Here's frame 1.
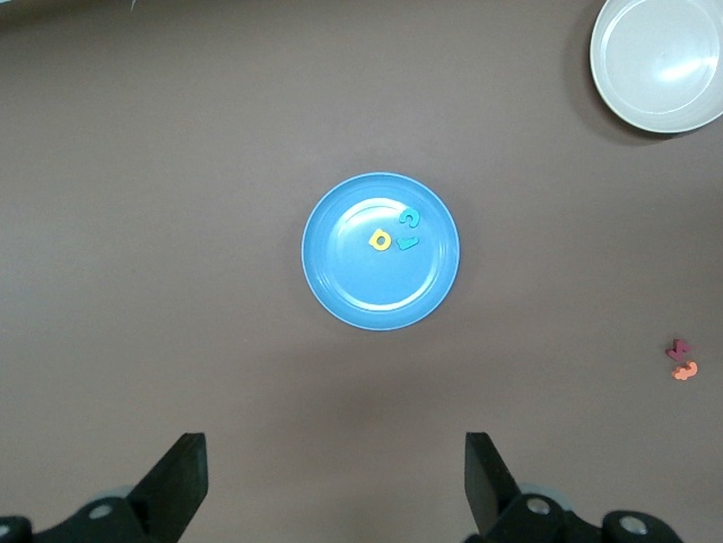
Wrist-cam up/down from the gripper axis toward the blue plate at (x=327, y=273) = up
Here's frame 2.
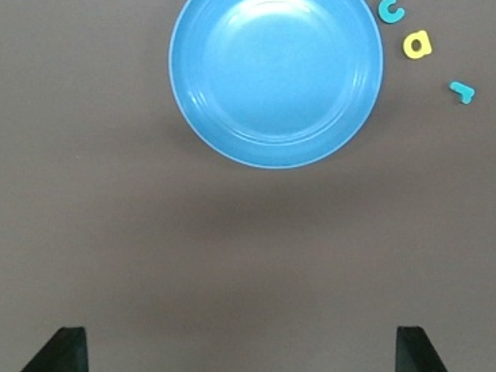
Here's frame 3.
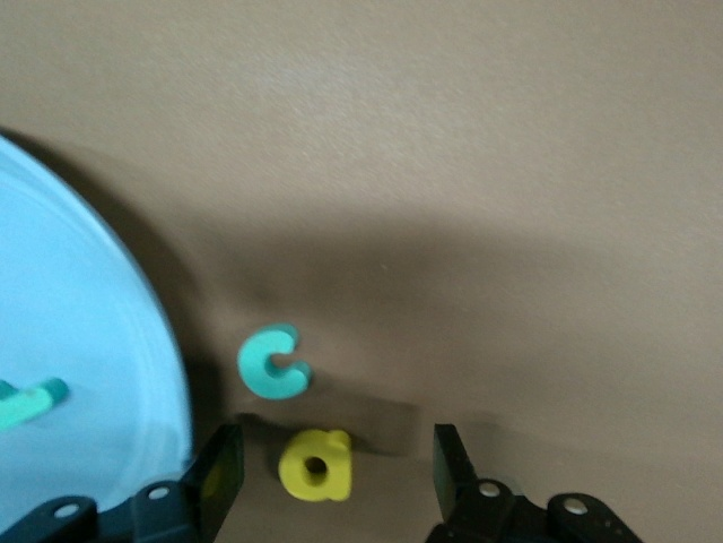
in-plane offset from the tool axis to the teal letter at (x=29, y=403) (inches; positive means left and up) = (4.1, 0.8)
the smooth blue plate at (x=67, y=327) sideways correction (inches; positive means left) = 3.5
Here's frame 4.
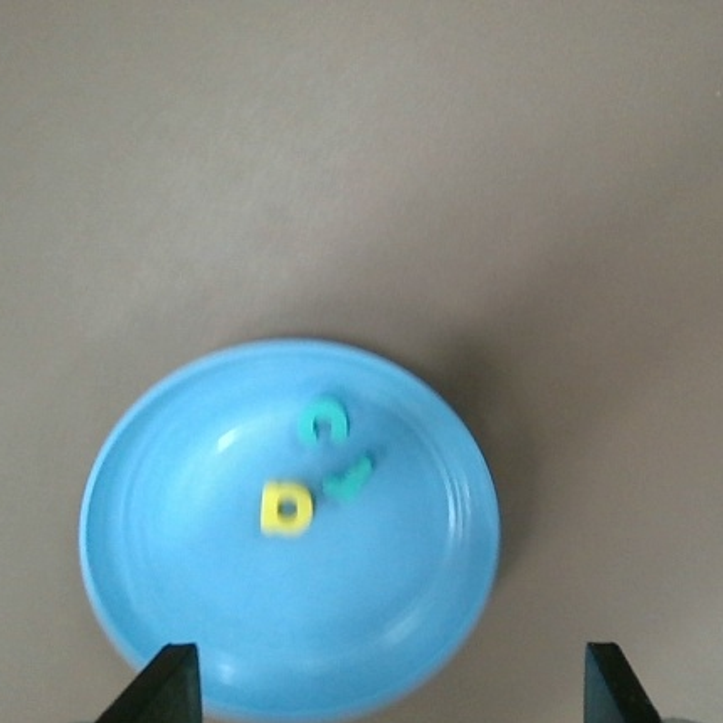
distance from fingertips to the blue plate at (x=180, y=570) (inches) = 7.8
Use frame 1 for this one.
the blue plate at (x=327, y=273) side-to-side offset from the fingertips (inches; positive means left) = 1.5
